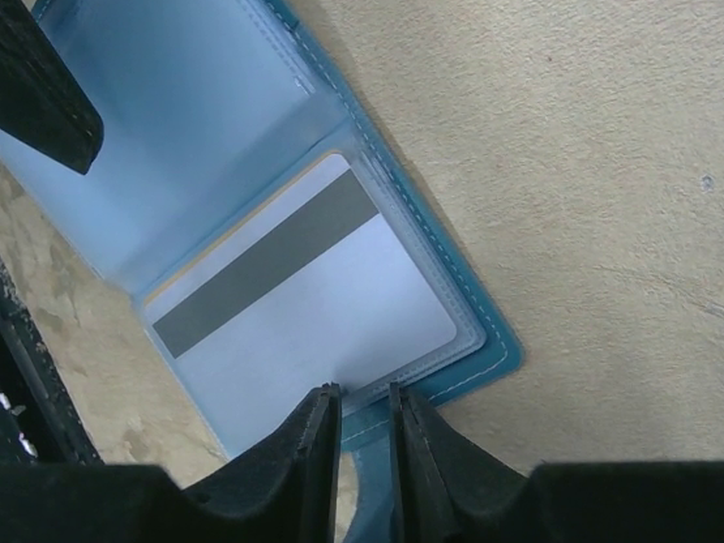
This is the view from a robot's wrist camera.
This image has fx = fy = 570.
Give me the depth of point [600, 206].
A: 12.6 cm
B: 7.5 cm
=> A
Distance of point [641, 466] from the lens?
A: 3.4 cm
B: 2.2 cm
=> A
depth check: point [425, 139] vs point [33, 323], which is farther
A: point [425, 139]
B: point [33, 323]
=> B
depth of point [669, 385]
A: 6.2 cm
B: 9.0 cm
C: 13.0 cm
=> C
